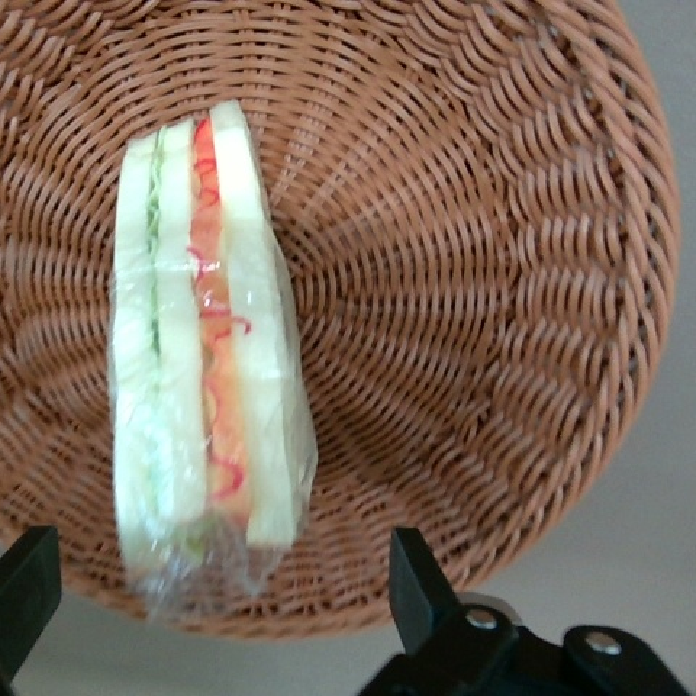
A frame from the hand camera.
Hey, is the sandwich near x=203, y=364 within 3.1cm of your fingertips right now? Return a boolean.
false

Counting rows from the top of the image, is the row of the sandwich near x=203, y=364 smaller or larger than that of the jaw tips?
smaller

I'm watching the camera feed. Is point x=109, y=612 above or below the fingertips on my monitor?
below

